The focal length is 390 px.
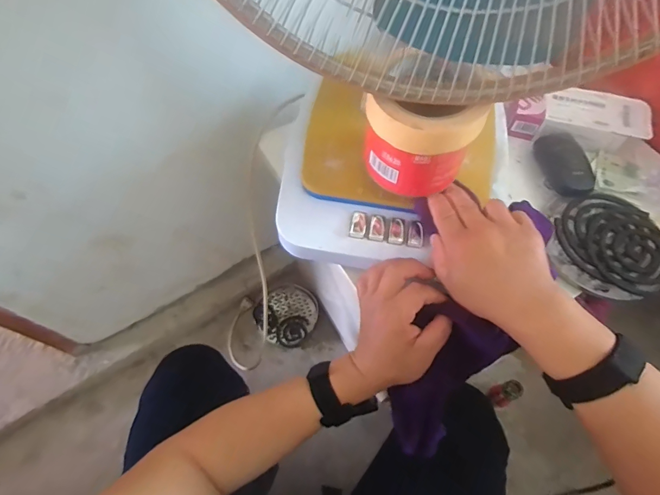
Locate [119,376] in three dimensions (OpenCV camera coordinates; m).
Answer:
(-0.438, 0.270, 0.809)

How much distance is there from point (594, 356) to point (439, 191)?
0.649 feet

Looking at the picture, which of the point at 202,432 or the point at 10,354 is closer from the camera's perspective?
the point at 202,432

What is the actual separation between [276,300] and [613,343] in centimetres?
68.7

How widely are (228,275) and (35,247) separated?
14.62 inches

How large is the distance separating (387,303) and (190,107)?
45.3 cm

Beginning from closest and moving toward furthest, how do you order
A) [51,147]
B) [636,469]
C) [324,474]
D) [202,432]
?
[636,469]
[202,432]
[51,147]
[324,474]

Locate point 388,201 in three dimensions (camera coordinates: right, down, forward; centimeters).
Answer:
(6.4, -5.0, 42.2)

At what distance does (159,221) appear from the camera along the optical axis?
0.690m

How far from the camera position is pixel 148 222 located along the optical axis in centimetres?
68.0

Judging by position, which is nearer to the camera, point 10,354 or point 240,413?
point 240,413

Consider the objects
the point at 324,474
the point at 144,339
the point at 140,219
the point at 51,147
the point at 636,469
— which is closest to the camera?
the point at 636,469

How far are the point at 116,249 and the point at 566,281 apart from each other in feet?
2.223

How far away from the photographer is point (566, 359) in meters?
0.298

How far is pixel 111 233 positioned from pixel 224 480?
0.458m

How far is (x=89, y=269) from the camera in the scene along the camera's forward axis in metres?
0.658

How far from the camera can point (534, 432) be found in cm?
77.9

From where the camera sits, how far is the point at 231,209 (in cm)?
77.0

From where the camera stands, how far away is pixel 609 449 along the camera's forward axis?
0.300 meters

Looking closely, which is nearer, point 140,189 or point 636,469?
point 636,469

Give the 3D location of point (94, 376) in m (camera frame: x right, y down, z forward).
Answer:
(-0.480, 0.262, 0.790)

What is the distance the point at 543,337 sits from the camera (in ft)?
1.005

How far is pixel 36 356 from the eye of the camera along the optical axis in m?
0.806
